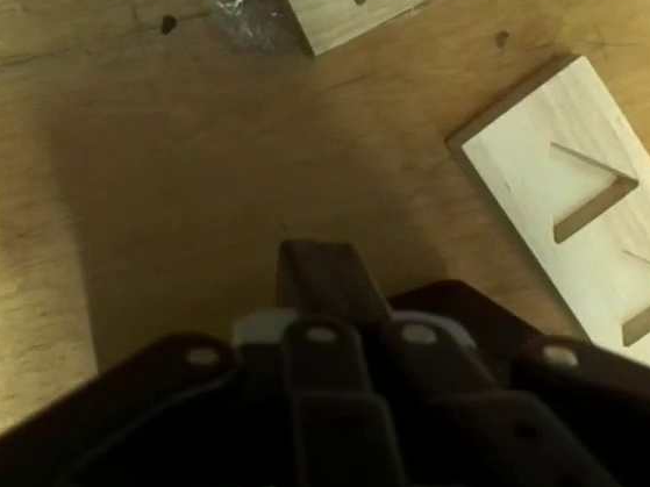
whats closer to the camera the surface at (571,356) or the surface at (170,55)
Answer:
the surface at (571,356)
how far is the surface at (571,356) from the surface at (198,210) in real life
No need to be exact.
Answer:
0.19 m
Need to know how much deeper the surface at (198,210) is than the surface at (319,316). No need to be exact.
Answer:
0.16 m
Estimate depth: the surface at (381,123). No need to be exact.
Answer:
0.31 m
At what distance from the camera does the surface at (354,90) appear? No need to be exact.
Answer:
0.30 m
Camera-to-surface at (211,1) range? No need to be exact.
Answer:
0.28 m
